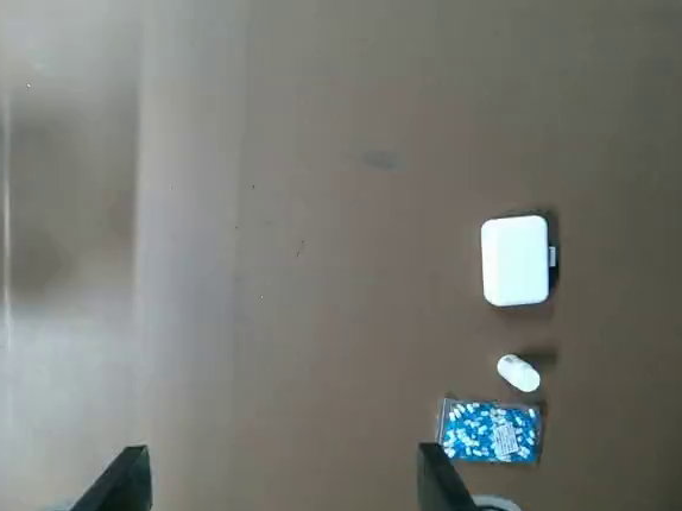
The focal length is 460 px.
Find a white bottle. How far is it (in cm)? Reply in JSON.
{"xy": [516, 371], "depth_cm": 57.6}
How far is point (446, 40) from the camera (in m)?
0.554
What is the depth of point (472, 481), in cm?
63.2
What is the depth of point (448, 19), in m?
0.550
